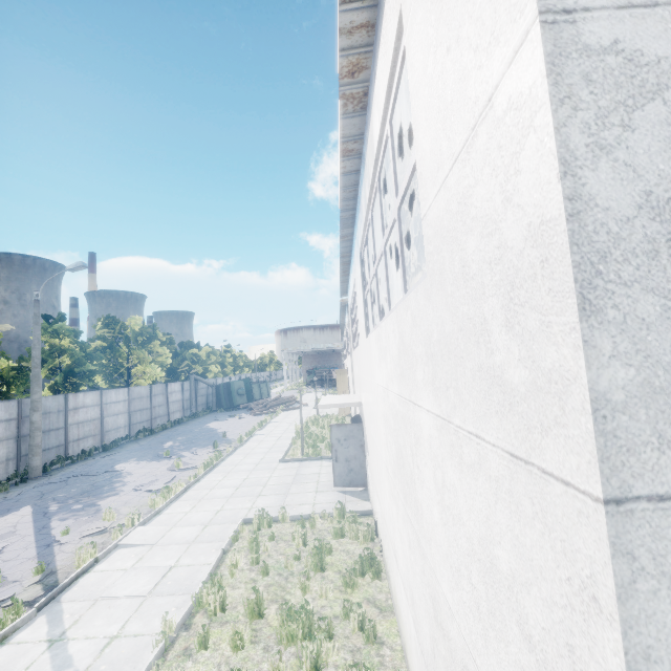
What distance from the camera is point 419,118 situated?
2.24 metres

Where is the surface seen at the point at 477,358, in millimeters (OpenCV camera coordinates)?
(666, 106, 1572)

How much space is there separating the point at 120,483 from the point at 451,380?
54.8ft

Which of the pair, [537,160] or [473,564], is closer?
[537,160]

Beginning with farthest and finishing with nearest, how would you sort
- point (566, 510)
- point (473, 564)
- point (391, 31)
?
1. point (391, 31)
2. point (473, 564)
3. point (566, 510)

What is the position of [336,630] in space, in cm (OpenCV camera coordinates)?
(1, 486, 552)

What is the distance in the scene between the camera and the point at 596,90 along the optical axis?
3.12ft

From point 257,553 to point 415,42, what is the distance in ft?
29.5

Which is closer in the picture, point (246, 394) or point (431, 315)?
point (431, 315)

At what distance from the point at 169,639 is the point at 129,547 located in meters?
4.35

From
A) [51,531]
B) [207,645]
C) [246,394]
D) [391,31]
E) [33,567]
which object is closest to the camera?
[391,31]

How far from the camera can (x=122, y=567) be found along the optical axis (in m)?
7.81

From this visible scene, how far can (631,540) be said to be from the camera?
33.3 inches

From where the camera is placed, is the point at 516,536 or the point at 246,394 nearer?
the point at 516,536

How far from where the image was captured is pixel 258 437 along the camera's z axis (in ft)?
71.5

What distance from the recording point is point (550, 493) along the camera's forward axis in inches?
42.3

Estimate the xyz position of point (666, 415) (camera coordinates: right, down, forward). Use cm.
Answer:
(86, 21, 87)

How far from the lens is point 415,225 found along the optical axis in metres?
9.69

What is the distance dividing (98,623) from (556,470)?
28.0 feet

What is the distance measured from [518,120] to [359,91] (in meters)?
4.27

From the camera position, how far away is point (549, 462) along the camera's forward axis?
107 cm

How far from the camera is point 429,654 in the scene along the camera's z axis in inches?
124

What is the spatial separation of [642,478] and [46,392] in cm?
2824
